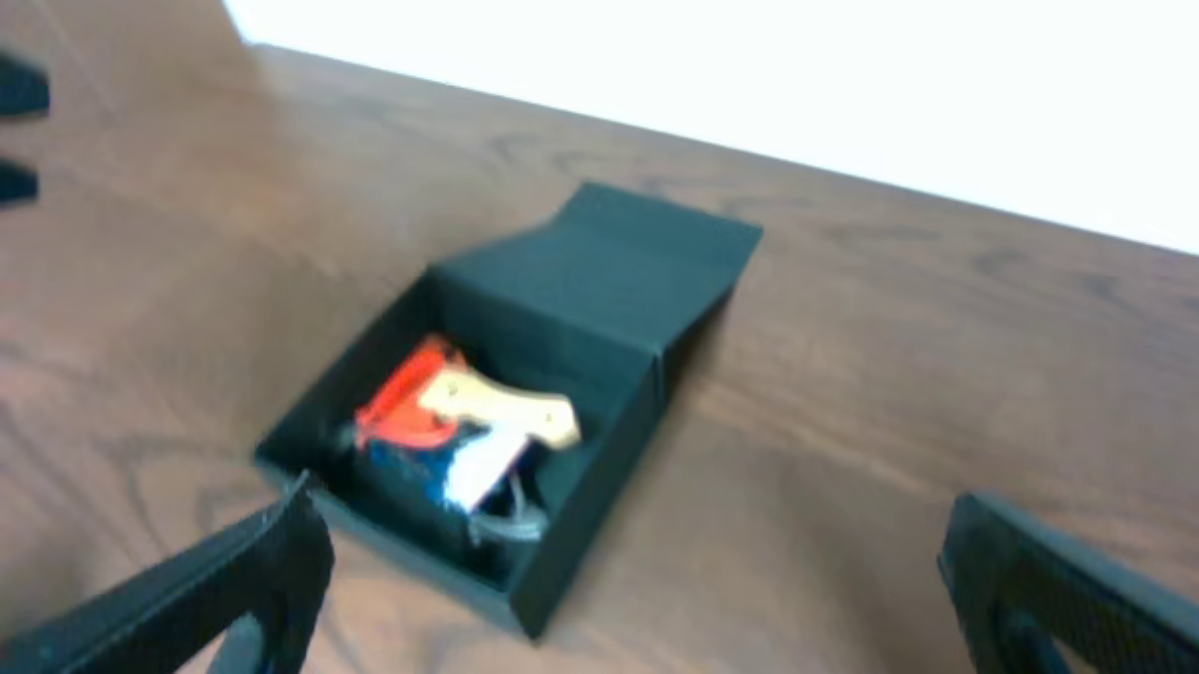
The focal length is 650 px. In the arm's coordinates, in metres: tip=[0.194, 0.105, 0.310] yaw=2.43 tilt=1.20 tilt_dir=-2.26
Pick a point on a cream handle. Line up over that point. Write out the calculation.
Cream handle: at (462, 394)
Going straight down, the gripper lands: below the image
Error right in the image ≈ -0.136 m
Error up in the image ≈ 0.228 m
Image right, in the arm's axes = (cos(yaw), sin(yaw)) = (cos(2.43), sin(2.43)) = (-0.757, 0.653)
Image up, in the arm's axes = (-sin(yaw), cos(yaw)) = (-0.653, -0.757)
Move = error right * image right + error up * image up = -0.136 * (-0.757, 0.653) + 0.228 * (-0.653, -0.757) = (-0.046, -0.261) m
New position = tip + move = (0.194, 0.105) + (-0.046, -0.261) = (0.148, -0.156) m
Distance to move = sqrt((-0.046)^2 + (-0.261)^2) = 0.265 m
Lined up before the move (within 0.02 m)? 0.265 >= 0.02, so no
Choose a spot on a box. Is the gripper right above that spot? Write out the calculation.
Box: at (571, 305)
Going straight down, the gripper lands: below the image
Error right in the image ≈ -0.062 m
Error up in the image ≈ 0.294 m
Image right, in the arm's axes = (cos(yaw), sin(yaw)) = (cos(2.43), sin(2.43)) = (-0.757, 0.653)
Image up, in the arm's axes = (-sin(yaw), cos(yaw)) = (-0.653, -0.757)
Move = error right * image right + error up * image up = -0.062 * (-0.757, 0.653) + 0.294 * (-0.653, -0.757) = (-0.145, -0.263) m
New position = tip + move = (0.194, 0.105) + (-0.145, -0.263) = (0.049, -0.158) m
Distance to move = sqrt((-0.145)^2 + (-0.263)^2) = 0.300 m
Lined up (within 0.02 m)? 0.300 >= 0.02, so no
